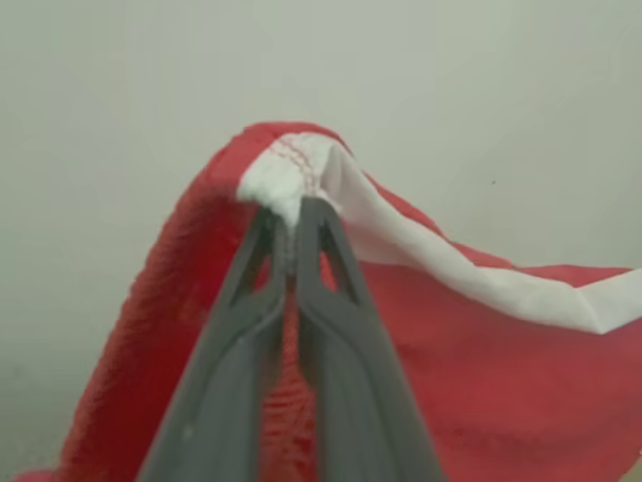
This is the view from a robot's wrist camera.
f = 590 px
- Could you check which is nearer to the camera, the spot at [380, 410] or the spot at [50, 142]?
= spot at [380, 410]
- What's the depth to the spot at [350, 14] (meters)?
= 0.468
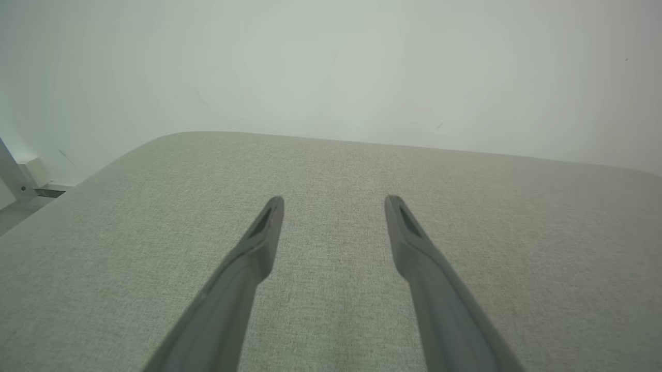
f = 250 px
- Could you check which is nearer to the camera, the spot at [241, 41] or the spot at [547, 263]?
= spot at [547, 263]
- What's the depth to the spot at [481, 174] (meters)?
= 0.374
